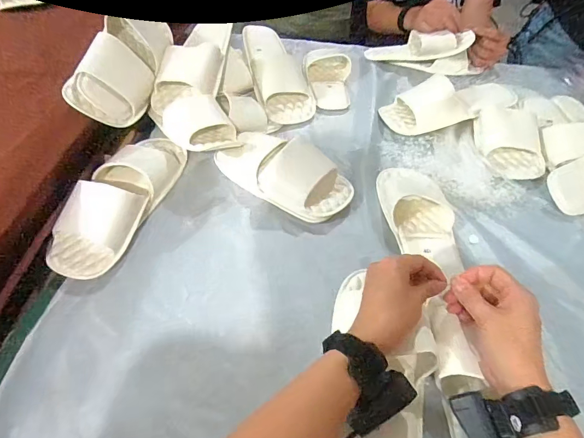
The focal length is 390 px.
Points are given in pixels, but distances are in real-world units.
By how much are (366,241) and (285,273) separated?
0.411 feet

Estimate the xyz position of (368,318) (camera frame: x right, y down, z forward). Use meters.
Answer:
(0.075, 0.098, 0.388)

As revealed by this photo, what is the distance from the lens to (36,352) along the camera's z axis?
0.421m

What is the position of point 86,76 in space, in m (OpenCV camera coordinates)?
(-0.300, -0.208, 0.574)

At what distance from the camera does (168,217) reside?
581 mm

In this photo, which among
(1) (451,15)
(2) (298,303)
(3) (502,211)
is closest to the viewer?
(2) (298,303)

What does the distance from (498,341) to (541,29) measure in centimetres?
123.0

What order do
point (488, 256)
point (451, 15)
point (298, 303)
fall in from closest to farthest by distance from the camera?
point (298, 303) < point (488, 256) < point (451, 15)

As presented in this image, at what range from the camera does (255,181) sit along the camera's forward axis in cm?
61.7

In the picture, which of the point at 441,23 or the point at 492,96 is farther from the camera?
the point at 441,23

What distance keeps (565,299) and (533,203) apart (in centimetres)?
17.8

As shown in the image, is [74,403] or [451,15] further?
[451,15]

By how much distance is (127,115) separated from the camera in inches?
24.07

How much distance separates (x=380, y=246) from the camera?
1.818ft

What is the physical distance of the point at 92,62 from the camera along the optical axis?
0.585 metres

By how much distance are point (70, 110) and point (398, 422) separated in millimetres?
581

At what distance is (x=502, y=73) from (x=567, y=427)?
0.921 meters

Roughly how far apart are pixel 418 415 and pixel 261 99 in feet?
1.885

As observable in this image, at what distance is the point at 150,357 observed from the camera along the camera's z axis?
44.2 centimetres

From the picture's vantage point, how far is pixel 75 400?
401 mm

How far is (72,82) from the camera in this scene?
57.4 centimetres

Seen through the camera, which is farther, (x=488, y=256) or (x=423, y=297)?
(x=488, y=256)

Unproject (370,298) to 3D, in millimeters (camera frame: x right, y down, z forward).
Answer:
(81, 82, 404)
